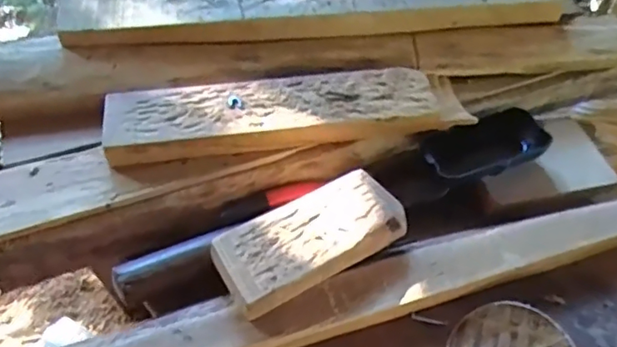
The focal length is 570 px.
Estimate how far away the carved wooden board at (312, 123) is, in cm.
47.6
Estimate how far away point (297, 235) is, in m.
0.405
